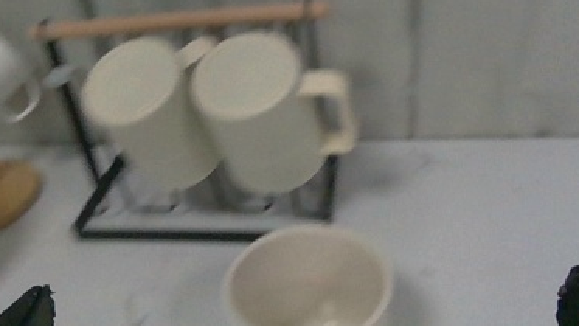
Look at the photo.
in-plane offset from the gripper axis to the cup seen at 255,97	0.3 in to the right; 3.9 in down
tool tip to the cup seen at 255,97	12.0 in
